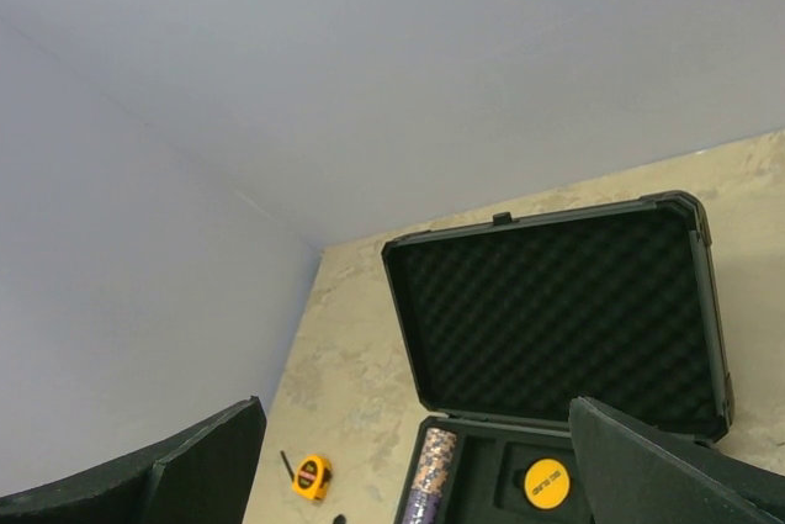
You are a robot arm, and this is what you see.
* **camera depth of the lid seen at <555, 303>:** 51.9 cm.
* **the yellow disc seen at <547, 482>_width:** 4.7 cm.
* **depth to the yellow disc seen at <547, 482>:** 53.3 cm.
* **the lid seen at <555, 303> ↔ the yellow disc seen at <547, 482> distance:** 18.0 cm.
